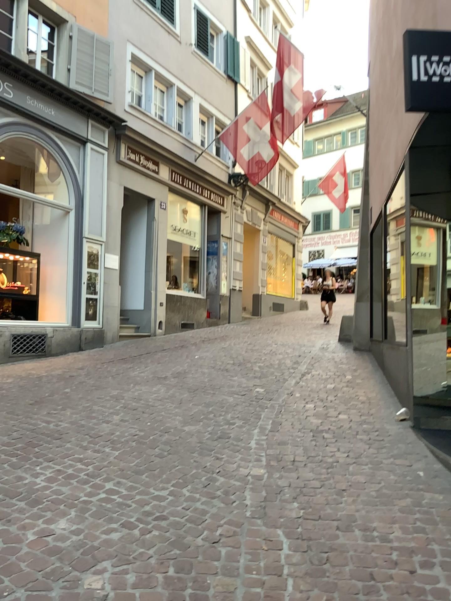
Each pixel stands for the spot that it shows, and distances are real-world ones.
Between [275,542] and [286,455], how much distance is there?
120 centimetres

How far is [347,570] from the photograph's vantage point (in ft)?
7.41

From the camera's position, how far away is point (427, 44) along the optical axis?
9.10 ft

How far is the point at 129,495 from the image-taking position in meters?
2.85

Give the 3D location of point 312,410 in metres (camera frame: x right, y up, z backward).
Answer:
(0.85, -1.13, -4.84)

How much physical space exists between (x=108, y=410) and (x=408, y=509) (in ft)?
9.10

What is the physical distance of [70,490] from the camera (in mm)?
2857

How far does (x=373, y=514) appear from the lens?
2.76m

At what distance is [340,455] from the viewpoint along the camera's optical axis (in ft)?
11.9

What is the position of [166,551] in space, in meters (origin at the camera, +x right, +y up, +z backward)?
(-0.27, -1.20, -2.33)

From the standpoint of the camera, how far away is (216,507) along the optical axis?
111 inches

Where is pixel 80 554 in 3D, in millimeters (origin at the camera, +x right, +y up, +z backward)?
(-649, -1167, -2242)

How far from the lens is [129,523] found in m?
2.54

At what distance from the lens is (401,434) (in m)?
4.11
